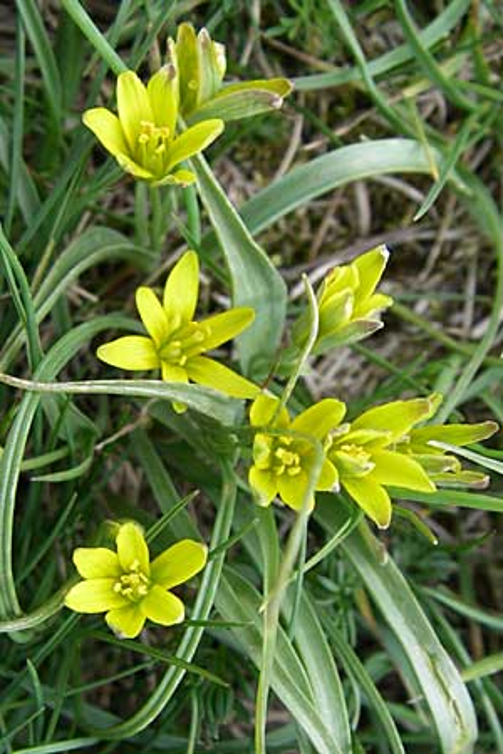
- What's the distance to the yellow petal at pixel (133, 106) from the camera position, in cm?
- Around 28.9 centimeters.
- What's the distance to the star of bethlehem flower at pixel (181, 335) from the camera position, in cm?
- Around 30.0 centimeters.
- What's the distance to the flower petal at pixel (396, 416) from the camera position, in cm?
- Around 28.3 centimeters.
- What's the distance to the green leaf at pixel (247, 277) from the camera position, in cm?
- Around 31.1 centimeters.
